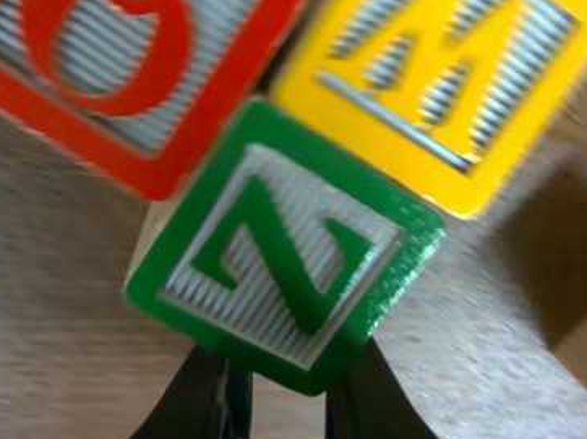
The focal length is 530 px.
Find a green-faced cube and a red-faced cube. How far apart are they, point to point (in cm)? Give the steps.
Green-faced cube: at (292, 243), depth: about 6.3 cm
Red-faced cube: at (124, 18), depth: about 5.7 cm
Offset in the image plane: about 3.1 cm
Depth offset = 6.3 - 5.7 = 0.6 cm
Straight-line distance = sqrt(offset in the image plane^2 + depth offset^2) = sqrt(3.1^2 + 0.6^2) = 3.2 cm
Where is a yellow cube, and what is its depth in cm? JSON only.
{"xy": [458, 29], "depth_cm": 6.0}
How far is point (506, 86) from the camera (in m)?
0.062
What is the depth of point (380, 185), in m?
0.062
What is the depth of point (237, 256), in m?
0.063
